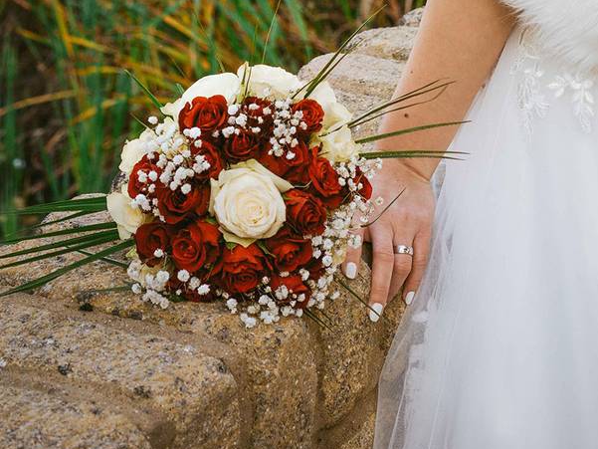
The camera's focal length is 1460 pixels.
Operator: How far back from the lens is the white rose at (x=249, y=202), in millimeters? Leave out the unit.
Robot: 1091
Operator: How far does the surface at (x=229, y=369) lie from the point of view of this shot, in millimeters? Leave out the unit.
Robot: 1081
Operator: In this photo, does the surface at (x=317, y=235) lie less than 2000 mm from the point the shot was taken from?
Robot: Yep
